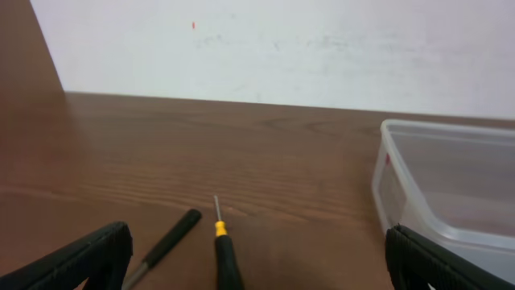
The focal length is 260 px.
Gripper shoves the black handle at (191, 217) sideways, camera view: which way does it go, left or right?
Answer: left
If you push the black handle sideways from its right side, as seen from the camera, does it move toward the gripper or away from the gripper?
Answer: away from the gripper
